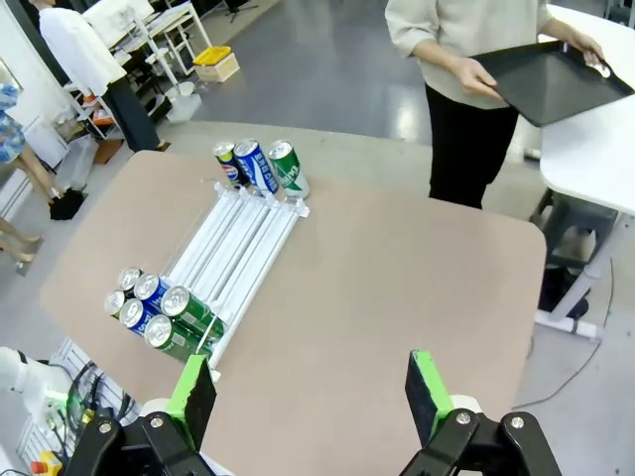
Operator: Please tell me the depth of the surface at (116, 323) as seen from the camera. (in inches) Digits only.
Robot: 28.0
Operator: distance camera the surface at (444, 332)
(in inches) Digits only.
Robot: 21.1
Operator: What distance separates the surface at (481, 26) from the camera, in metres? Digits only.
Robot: 0.619
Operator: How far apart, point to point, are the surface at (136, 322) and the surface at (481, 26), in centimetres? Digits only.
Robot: 88.2
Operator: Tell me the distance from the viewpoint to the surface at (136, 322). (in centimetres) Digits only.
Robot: 52.0
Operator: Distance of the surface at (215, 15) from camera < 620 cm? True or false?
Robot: true
